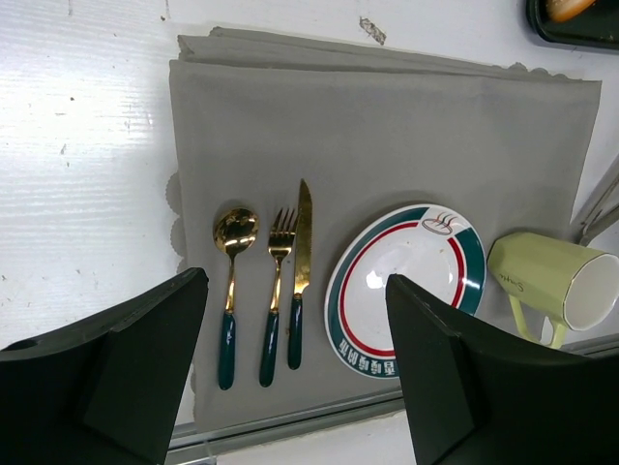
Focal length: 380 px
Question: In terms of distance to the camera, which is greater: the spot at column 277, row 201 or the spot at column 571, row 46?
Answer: spot at column 571, row 46

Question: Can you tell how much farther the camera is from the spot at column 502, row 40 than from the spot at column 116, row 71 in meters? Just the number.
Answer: 0.110

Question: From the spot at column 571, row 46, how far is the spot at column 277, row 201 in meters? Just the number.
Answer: 0.380

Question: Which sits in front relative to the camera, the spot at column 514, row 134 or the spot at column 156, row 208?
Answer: spot at column 156, row 208

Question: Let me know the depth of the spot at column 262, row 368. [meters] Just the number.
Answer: 0.384

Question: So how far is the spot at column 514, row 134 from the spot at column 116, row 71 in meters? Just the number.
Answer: 0.390

